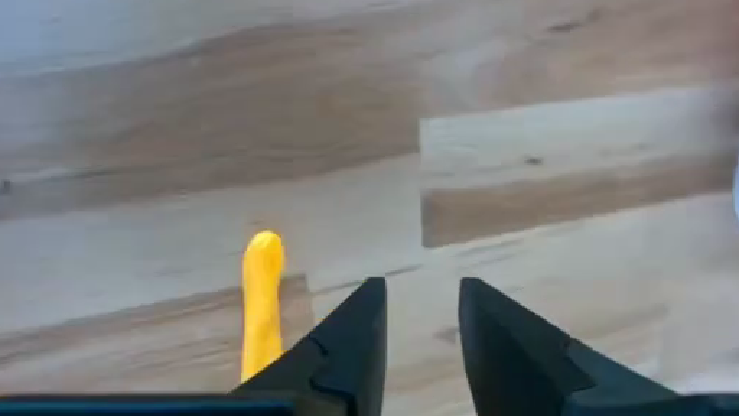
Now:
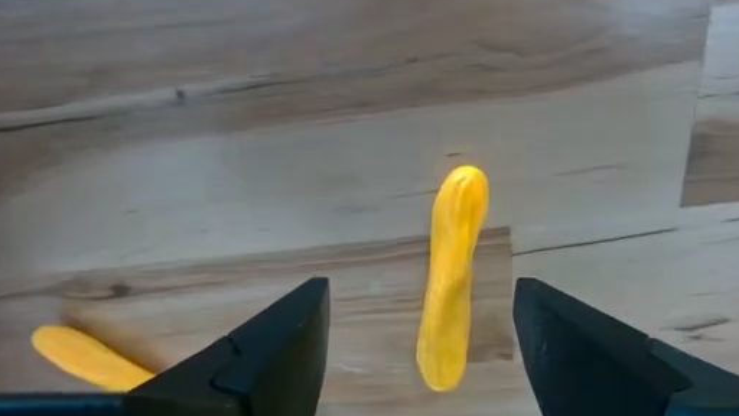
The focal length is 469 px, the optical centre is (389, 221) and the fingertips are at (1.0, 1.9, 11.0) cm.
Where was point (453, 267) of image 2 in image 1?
[264, 309]
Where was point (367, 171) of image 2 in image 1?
[186, 239]
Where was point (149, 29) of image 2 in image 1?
out of view
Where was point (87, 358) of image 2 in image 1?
out of view
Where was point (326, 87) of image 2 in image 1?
[146, 175]
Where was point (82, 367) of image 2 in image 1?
out of view
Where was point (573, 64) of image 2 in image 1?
[336, 156]
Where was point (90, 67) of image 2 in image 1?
out of view
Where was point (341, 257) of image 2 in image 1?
[169, 312]
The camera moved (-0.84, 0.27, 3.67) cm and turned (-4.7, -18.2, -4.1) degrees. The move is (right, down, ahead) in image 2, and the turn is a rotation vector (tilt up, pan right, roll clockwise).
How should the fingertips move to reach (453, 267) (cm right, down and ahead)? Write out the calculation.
In image 1: (264, 309)
Lens distortion: small
Without the rotation = (264, 309) rotated by (4.7, 18.2, 4.1) degrees = (412, 264)
Parallax in x = 412 − 453 = -41 px
Pixels from centre = 412 − 389 = 23 px
Depth = (focal length × move right − pixels from centre × move ahead) ÷ parallax = (469 × (-0.84) − 23 × 3.67) ÷ (-41) = (-393.96 − 84.41) ÷ (-41) = -478.37 ÷ (-41) = 11.7 cm
Right of the camera = (x − centre x) × depth ÷ focal length = (453 − 389) × 11.7 ÷ 469 = 1.6 cm
Down from the camera = (y − centre y) × depth ÷ focal length = (267 − 221) × 11.7 ÷ 469 = 1.1 cm
From the fingertips = (right, down, depth) − fingertips = (1.6, 1.1, 11.7) − (1.0, 1.9, 11.0) = (0.6, -0.8, 0.7) cm
Would closing now pinch that exact spot? maybe
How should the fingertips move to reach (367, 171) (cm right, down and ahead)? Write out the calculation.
In image 1: (186, 239)
Lens distortion: small
Without the rotation = (186, 239) rotated by (4.7, 18.2, 4.1) degrees = (347, 192)
Parallax in y = 192 − 171 = 21 px
Pixels from centre = 192 − 221 = -29 px
Depth = (focal length × move down − pixels from centre × move ahead) ÷ parallax = (469 × 0.27 − (-29) × 3.67) ÷ 21 = (126.63 − (-106.43)) ÷ 21 = 233.06 ÷ 21 = 11.1 cm
Right of the camera = (x − centre x) × depth ÷ focal length = (367 − 389) × 11.1 ÷ 469 = -0.5 cm
Down from the camera = (y − centre y) × depth ÷ focal length = (171 − 221) × 11.1 ÷ 469 = -1.2 cm
From the fingertips = (right, down, depth) − fingertips = (-0.5, -1.2, 11.1) − (1.0, 1.9, 11.0) = (-1.5, -3.1, 0.1) cm
Would closing now pinch that exact spot? no
